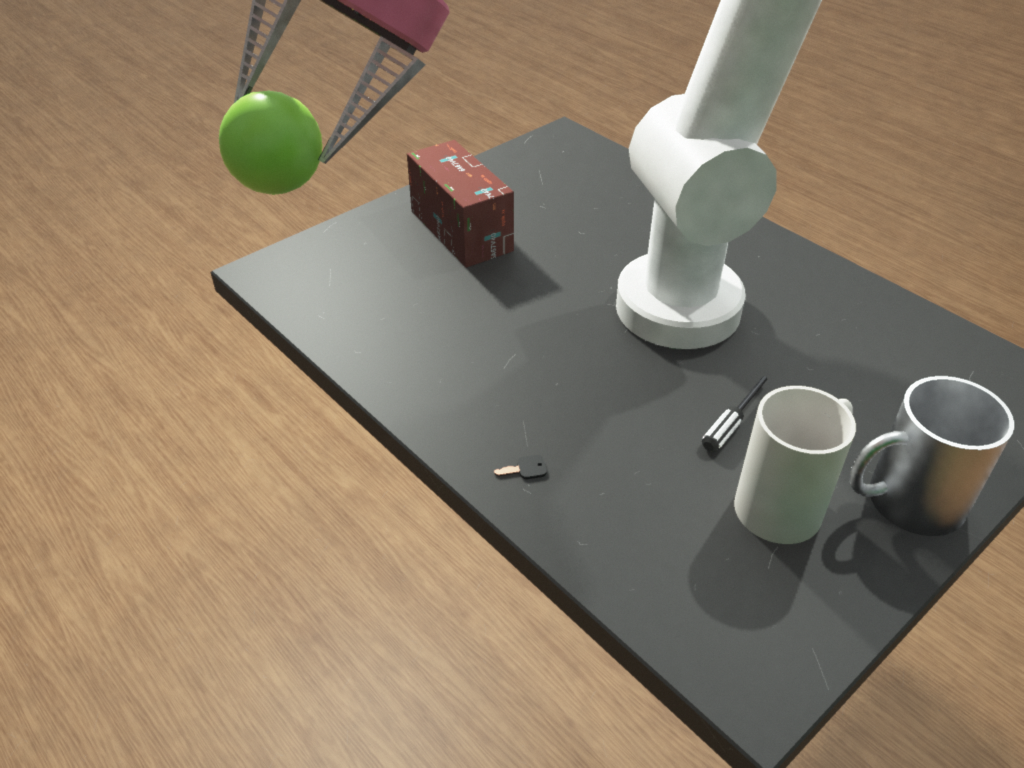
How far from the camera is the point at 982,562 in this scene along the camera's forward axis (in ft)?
6.027

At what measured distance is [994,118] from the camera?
3.198 meters

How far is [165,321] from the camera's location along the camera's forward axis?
7.812 feet

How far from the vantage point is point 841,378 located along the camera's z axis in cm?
88.9

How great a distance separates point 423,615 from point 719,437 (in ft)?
3.516

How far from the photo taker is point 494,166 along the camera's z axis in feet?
3.866

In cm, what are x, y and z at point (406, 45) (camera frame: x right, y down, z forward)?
(-7.7, -24.6, 67.2)

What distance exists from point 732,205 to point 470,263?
31.3 cm

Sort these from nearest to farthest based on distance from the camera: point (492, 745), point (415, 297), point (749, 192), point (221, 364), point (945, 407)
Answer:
point (945, 407), point (749, 192), point (415, 297), point (492, 745), point (221, 364)

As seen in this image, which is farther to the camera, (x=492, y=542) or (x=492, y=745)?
(x=492, y=745)

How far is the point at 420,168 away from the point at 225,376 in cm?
135.7

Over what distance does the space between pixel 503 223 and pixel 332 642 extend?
1.005 meters

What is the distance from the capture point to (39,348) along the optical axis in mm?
2303

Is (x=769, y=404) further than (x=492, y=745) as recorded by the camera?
No

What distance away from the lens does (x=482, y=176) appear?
101.0 cm

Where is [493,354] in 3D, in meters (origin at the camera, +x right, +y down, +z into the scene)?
(-0.018, -0.029, 0.913)

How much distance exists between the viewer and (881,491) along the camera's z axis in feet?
2.465
